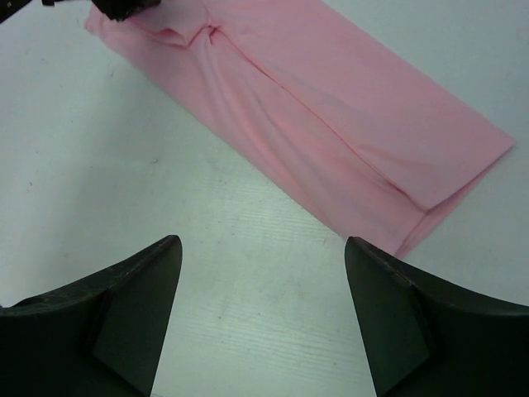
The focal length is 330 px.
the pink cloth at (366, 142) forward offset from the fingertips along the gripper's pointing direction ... 0.210 meters.
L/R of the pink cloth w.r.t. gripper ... Right.
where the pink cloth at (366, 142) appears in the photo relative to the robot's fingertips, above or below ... Above.
